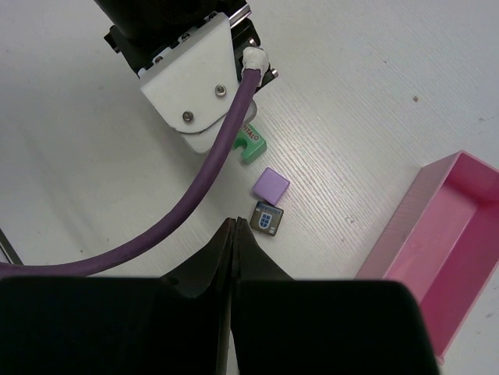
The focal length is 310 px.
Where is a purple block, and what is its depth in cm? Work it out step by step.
Location: (270, 185)
Edge pixels: (262, 199), (279, 174)
Size in pixels = sqrt((279 - 262)**2 + (199 - 174)**2) = 30 px
Physical size ~ 3.1 cm
Depth = focal length * physical size / size in pixels = 310 * 3.1 / 30 = 32.0 cm
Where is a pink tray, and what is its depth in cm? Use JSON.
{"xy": [437, 246], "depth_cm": 32.3}
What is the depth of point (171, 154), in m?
0.36
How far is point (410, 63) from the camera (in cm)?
35.0
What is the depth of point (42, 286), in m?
0.03
